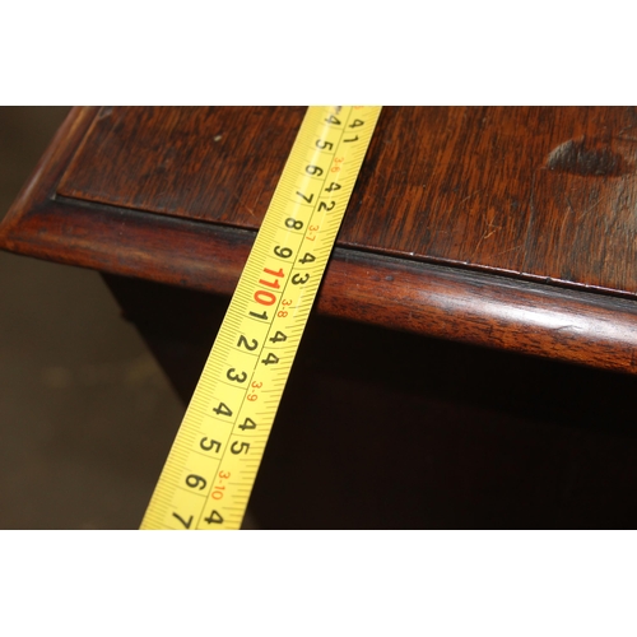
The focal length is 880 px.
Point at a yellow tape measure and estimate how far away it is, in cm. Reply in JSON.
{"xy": [260, 328], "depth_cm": 25.8}
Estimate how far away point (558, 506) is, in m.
0.329
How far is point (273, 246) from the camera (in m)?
0.268
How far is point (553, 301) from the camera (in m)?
0.252
